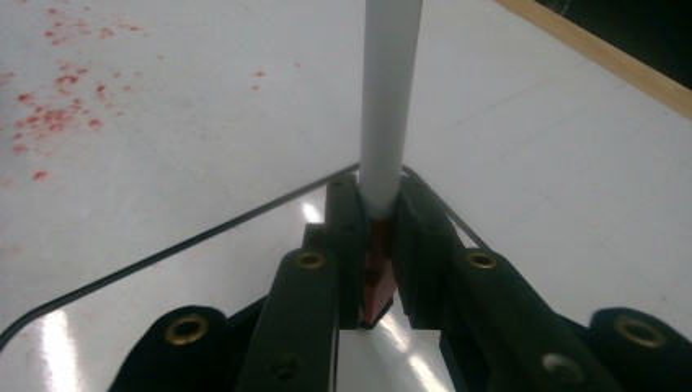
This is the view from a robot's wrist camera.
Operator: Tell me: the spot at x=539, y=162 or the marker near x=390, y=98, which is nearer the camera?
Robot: the marker near x=390, y=98
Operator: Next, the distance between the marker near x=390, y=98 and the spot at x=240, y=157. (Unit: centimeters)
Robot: approximately 10.4 cm
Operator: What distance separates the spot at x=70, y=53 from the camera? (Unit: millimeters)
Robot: approximately 183 mm
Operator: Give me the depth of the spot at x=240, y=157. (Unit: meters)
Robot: approximately 0.158 m
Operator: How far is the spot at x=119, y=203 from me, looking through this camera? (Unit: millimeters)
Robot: approximately 136 mm
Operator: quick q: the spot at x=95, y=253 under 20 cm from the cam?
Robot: yes
